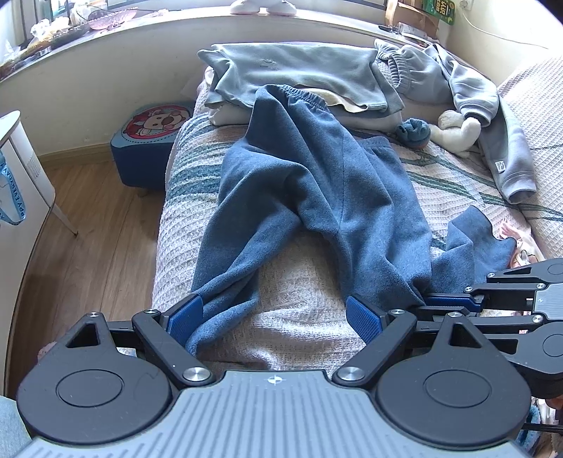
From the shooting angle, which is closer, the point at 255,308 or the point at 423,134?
the point at 255,308

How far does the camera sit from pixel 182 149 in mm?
337

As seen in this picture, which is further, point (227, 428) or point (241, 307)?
point (241, 307)

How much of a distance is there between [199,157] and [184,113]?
49.3 cm

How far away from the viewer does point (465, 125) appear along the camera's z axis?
1.127ft

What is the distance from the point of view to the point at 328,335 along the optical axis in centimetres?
17.9

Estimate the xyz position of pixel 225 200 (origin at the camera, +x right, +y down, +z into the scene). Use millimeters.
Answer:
(-40, -28, 213)

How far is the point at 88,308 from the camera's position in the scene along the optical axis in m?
0.55

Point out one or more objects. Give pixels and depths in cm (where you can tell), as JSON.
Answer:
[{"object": "plush toy", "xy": [454, 130], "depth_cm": 37.2}, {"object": "grey hoodie", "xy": [493, 116]}, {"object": "blue slipper", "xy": [413, 132], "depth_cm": 33.7}, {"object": "blue stool", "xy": [151, 141], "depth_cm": 59.6}]

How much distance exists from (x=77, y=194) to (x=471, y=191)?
113.8cm

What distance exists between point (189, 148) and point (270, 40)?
20.93 inches

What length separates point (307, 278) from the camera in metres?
0.21

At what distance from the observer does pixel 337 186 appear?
250 mm

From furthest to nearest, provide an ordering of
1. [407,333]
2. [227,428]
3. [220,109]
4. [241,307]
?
[220,109]
[241,307]
[407,333]
[227,428]

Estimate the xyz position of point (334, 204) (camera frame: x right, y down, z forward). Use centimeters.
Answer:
(5.8, -3.0, 24.5)

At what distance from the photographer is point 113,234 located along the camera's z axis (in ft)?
2.24

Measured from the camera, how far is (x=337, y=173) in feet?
0.83

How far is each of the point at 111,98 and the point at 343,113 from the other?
79.7 centimetres
